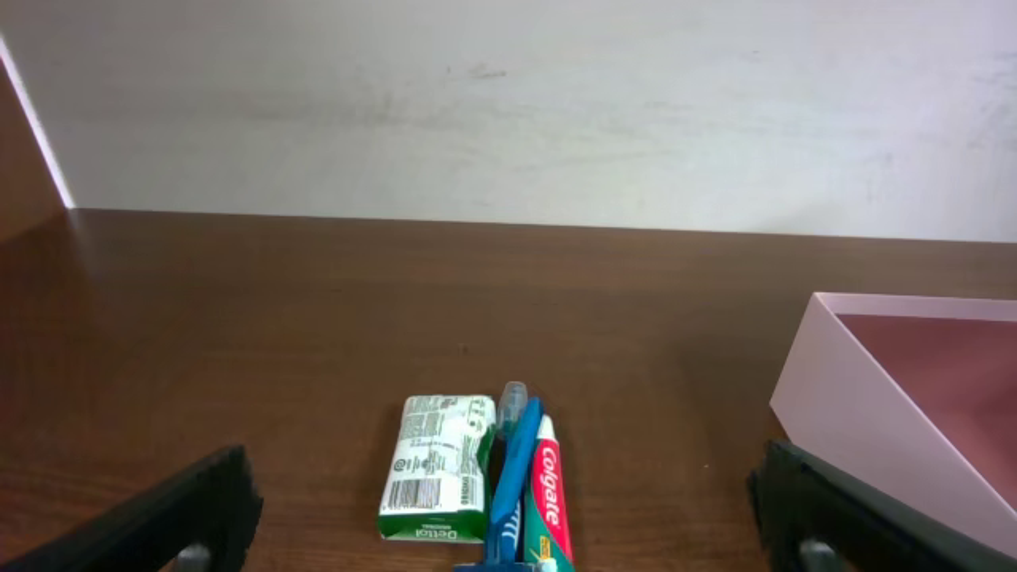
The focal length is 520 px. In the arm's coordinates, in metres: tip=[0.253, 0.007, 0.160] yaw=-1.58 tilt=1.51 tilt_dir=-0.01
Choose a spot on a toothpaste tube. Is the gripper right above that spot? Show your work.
Toothpaste tube: pixel (550, 486)
Going straight down, the gripper lands: below the image
Error right in the image ≈ 0.026 m
Error up in the image ≈ 0.118 m
Image right, in the arm's axes = (cos(yaw), sin(yaw)) = (cos(-1.58), sin(-1.58)) = (-0.009, -1.000)
Image up, in the arm's axes = (-sin(yaw), cos(yaw)) = (1.000, -0.009)
Move = error right · image right + error up · image up = 0.026 · (-0.009, -1.000) + 0.118 · (1.000, -0.009) = (0.118, -0.027) m
New position = tip + move = (0.253, 0.007) + (0.118, -0.027) = (0.371, -0.020) m
Length of the move = √(0.118² + (-0.027)²) = 0.121 m
Lined up (within 0.02 m)? 0.121 ≥ 0.02, so no
